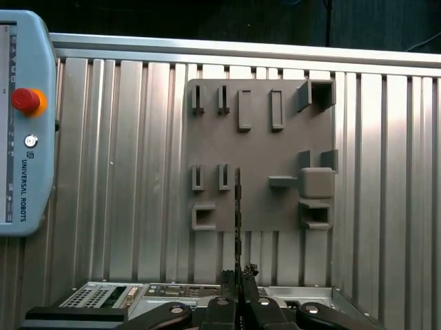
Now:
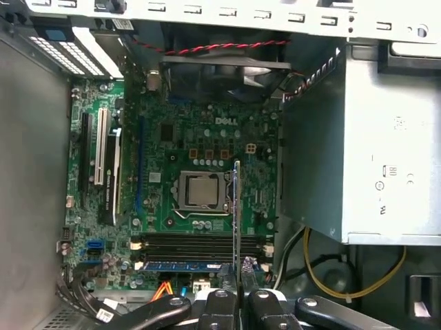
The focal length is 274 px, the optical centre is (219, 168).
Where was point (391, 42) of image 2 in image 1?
out of view
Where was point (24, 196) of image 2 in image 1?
out of view
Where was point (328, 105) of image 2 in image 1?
out of view
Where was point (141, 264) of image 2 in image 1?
out of view
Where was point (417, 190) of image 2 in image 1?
out of view
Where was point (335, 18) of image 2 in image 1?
out of view
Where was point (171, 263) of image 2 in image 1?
out of view
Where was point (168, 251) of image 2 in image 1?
out of view
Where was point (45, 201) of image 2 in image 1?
out of view
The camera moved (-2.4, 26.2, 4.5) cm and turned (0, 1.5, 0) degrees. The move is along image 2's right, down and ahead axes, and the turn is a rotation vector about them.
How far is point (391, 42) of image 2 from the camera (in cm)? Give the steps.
Same point in image 1: out of view, so can't triangulate
Estimated depth ~ 18.1 cm
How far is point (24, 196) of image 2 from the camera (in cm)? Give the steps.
Same point in image 1: out of view, so can't triangulate
Estimated depth ~ 24.5 cm
